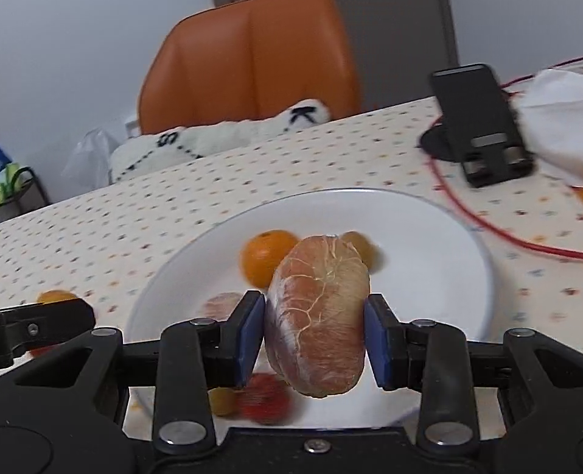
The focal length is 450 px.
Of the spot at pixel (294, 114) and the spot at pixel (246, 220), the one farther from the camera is the spot at pixel (294, 114).
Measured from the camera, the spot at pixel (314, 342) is 12.0 cm away.
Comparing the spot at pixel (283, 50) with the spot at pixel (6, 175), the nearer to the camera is the spot at pixel (283, 50).
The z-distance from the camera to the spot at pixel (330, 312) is 12.4 cm.
